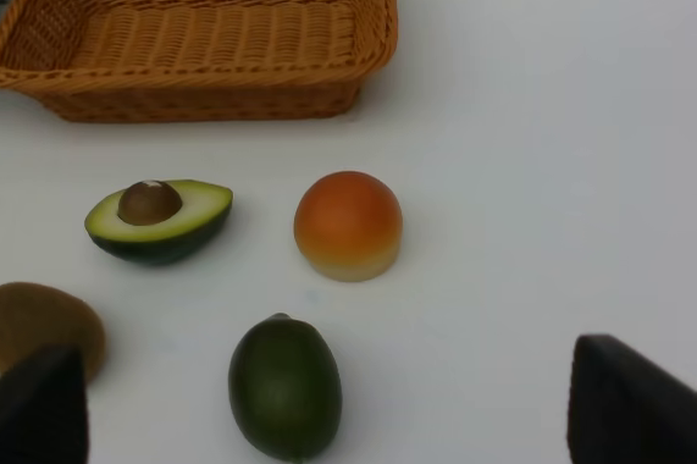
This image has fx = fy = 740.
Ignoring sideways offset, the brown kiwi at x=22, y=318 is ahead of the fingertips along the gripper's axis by 24.6 cm.
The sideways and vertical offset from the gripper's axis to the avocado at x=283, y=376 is 0.9 cm to the left and 14.6 cm down.
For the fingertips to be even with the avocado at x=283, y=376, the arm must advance 19.2 cm.
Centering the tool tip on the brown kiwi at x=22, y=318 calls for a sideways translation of 14.7 cm to the left.
